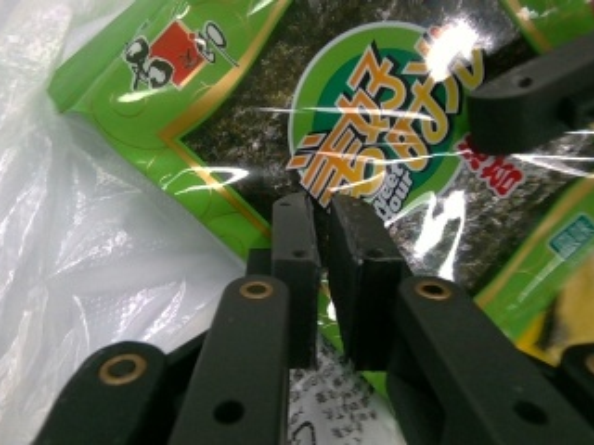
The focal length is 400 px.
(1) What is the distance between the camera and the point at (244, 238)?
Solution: Around 0.099 m
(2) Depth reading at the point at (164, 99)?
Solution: Around 0.106 m
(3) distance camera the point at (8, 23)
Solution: Around 0.114 m
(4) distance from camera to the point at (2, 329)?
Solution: Around 0.093 m
